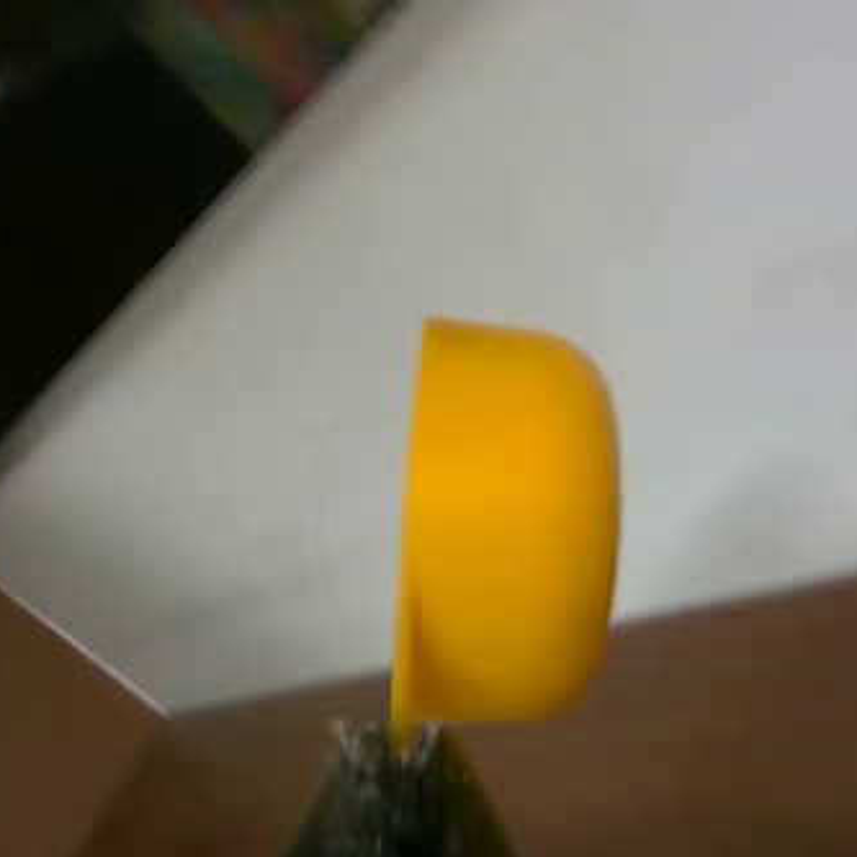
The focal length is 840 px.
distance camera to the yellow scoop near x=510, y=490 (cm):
9.5
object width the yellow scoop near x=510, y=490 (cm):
2.6
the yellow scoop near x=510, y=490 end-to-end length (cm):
4.9
